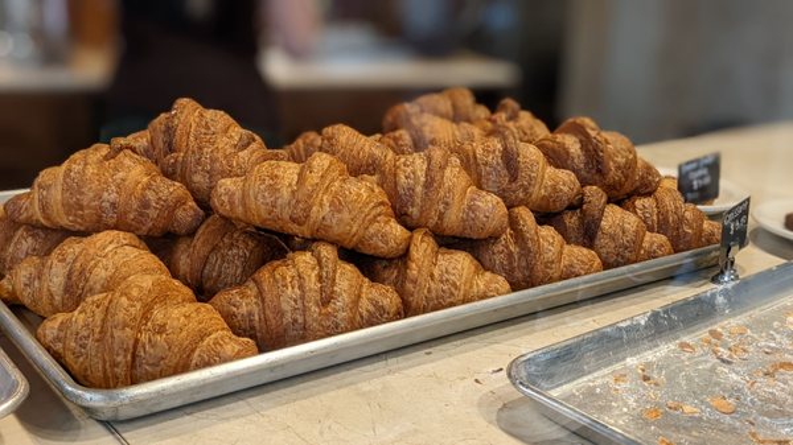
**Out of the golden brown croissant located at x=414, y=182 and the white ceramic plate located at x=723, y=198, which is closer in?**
golden brown croissant

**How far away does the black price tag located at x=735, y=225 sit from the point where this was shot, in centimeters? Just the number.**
117.0

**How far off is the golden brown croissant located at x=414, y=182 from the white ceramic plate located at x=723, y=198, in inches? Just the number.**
15.7

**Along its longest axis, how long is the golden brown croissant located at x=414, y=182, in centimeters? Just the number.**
16.4

